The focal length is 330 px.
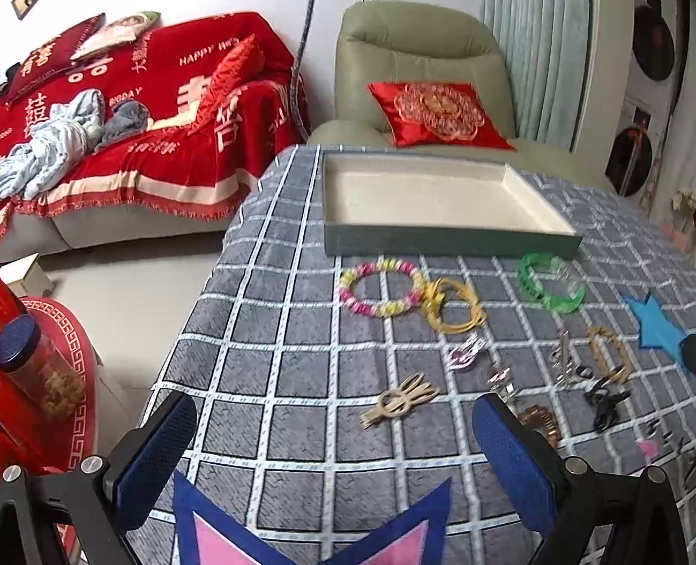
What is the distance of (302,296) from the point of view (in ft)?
0.879

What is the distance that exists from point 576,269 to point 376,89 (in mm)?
1034

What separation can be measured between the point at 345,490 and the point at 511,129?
1533 mm

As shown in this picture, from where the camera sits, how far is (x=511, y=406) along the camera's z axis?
190 mm

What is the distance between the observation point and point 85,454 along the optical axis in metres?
0.295

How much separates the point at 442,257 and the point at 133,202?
3.388 feet

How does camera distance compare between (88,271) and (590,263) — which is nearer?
(590,263)

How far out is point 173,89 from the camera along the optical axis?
1.197 meters

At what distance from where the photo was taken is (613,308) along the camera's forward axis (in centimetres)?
26.8

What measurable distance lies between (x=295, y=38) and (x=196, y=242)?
115.7 centimetres

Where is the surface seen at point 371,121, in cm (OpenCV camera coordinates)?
(9.1, -60.9, 114.3)

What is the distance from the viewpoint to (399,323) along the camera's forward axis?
246mm

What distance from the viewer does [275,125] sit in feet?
2.844

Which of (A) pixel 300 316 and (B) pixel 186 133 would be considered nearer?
(A) pixel 300 316

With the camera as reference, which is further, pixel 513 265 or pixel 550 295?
pixel 513 265

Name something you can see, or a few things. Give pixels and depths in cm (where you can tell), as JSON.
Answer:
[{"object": "yellow bangle", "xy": [455, 308]}, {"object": "empty cream-lined tray", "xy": [442, 247], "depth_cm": 30.6}, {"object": "pastel bead bracelet", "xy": [379, 288]}, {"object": "braided brown bracelet", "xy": [610, 354]}, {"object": "green bangle", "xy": [549, 288]}, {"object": "tan hair clip", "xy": [401, 405], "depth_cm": 19.2}]

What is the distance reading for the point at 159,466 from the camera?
0.234ft

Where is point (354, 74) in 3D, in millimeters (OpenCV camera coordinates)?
(34, -825, 1122)
